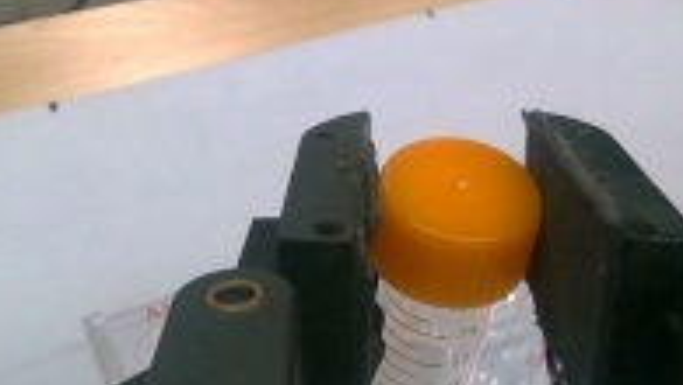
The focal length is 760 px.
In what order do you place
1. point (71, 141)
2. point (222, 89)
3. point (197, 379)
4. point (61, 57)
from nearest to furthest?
point (197, 379) < point (71, 141) < point (222, 89) < point (61, 57)

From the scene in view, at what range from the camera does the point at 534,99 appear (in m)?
0.363

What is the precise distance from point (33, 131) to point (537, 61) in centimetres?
24.3

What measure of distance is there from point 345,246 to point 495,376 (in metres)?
0.186

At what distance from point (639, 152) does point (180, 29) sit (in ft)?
0.816

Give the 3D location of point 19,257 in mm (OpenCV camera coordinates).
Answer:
(-113, 23, 272)

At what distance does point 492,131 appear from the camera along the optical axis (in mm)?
343

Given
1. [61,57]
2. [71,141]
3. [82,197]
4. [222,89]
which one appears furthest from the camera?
[61,57]

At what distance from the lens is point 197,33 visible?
1.373 ft

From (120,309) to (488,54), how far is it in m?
0.226

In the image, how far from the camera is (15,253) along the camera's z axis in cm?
27.3

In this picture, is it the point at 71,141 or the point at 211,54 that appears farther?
the point at 211,54

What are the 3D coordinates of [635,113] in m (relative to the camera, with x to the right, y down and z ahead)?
(0.142, -0.038, 0.361)

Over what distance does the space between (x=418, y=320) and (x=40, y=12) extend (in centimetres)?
162.4

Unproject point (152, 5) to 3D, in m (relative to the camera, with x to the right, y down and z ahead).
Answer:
(-0.108, -0.108, 0.436)

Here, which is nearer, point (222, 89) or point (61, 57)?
point (222, 89)

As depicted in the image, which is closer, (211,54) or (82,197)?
(82,197)

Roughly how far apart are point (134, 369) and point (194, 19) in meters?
0.242

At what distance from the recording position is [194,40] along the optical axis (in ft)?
1.359

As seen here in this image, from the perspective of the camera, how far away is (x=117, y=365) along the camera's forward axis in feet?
0.800

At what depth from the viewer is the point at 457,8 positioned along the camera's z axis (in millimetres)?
418

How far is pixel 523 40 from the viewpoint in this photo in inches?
15.81

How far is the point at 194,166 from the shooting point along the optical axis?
312mm
